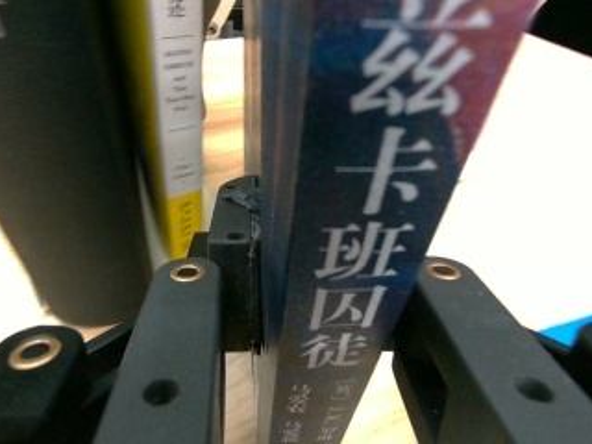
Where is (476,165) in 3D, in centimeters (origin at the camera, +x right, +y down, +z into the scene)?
(11.1, -3.5, 25.7)

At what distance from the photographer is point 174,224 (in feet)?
0.491

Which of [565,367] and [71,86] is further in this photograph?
[71,86]

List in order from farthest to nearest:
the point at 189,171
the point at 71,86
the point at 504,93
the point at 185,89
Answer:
the point at 504,93, the point at 189,171, the point at 185,89, the point at 71,86

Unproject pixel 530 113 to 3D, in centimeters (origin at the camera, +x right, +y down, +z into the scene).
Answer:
(17.9, -8.3, 32.2)

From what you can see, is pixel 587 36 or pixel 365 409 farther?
pixel 587 36

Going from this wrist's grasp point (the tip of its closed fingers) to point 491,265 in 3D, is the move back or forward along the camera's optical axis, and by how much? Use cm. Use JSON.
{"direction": "forward", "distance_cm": 8.3}

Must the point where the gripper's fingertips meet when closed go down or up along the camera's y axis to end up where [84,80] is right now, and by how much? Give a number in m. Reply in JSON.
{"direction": "up", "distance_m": 0.036}

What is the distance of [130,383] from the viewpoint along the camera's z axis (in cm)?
4.9

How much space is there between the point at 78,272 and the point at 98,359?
0.068m

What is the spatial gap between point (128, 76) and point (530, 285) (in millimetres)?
185

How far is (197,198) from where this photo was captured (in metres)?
0.148

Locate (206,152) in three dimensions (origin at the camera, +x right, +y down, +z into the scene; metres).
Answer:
(-0.053, -0.041, 0.233)

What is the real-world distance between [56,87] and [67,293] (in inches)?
2.82

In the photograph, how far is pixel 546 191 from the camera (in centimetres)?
24.6

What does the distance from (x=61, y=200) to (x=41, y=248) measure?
0.070ft

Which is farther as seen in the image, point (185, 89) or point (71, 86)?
point (185, 89)

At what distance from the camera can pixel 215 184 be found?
0.213 metres

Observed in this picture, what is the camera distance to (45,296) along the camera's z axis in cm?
13.1

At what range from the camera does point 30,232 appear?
111 mm

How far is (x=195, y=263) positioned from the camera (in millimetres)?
77

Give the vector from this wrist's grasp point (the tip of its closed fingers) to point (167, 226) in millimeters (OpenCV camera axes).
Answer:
(-51, 0, 40)

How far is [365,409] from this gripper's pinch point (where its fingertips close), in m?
0.069

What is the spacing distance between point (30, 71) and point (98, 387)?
0.224 ft

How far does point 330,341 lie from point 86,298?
0.100m

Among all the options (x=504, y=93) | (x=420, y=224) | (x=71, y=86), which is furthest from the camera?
(x=504, y=93)

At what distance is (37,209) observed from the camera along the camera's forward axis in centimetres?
10.6
